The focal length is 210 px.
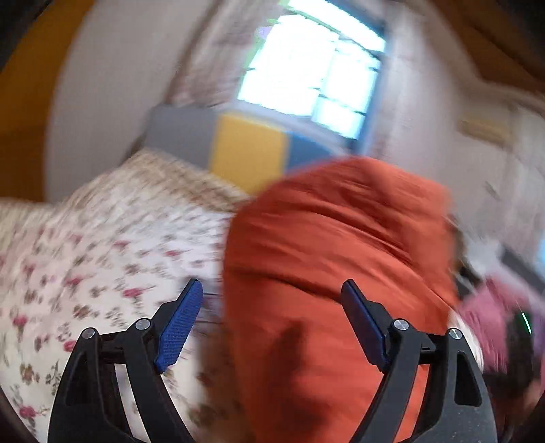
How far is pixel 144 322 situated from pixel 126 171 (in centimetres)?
84.1

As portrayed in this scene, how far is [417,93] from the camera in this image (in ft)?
3.869

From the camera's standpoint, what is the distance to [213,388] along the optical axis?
154mm

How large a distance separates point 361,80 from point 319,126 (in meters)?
0.709

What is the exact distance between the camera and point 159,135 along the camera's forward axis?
0.813 metres

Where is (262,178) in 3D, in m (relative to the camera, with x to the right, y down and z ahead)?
(-0.051, -0.253, 1.045)

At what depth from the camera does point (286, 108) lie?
1430 millimetres

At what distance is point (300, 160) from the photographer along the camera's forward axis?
1131 mm

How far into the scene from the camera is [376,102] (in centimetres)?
128.3

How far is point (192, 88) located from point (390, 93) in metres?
1.385

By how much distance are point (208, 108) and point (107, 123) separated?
0.712m

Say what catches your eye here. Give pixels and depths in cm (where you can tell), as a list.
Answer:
- jacket (341, 239)
- flowered cover (102, 259): 24.9 cm

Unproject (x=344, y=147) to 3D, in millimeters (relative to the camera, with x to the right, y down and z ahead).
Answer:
(571, -640, 1515)

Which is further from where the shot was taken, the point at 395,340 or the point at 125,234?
the point at 125,234

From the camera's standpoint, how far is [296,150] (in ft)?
3.657

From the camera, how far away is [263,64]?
122.0cm

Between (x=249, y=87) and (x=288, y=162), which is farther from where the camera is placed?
(x=249, y=87)

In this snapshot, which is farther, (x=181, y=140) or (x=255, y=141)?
(x=255, y=141)
